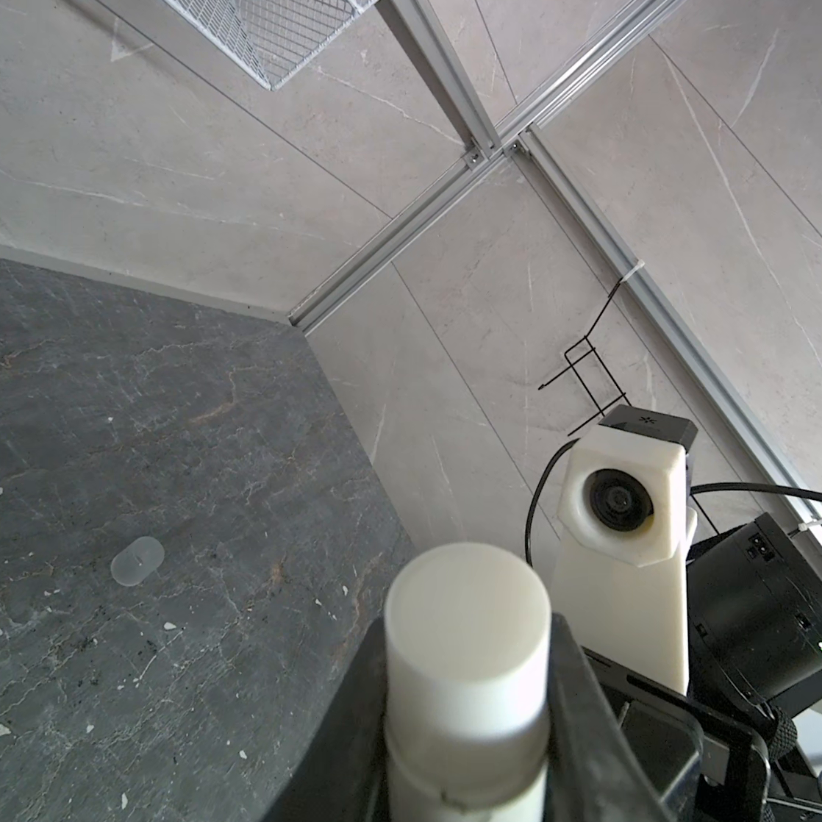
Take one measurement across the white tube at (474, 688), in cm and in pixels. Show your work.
Actual size ≈ 2.1 cm
Endpoints: (388, 688), (545, 688)
Apparent size = 545 - 388 = 157 px
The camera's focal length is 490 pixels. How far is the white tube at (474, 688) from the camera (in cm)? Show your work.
Depth = focal length · actual size / apparent size = 490 · 2.1 / 157 = 6.6 cm
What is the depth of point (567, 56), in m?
0.721
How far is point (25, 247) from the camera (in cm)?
47.1
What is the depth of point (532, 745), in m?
0.066
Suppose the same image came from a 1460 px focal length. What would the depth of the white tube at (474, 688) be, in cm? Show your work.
Depth = focal length · actual size / apparent size = 1460 · 2.1 / 157 = 19.5 cm
